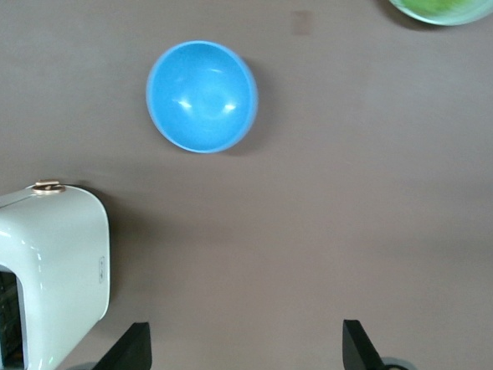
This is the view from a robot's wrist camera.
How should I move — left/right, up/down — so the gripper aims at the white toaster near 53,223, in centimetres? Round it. Translate 25cm left and 2cm up.
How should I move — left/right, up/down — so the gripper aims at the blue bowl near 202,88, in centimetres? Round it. Translate 8cm left and 20cm up.
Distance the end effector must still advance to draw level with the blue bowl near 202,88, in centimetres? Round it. About 30cm along the axis.
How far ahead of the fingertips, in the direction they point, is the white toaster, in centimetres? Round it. Estimated 23cm.
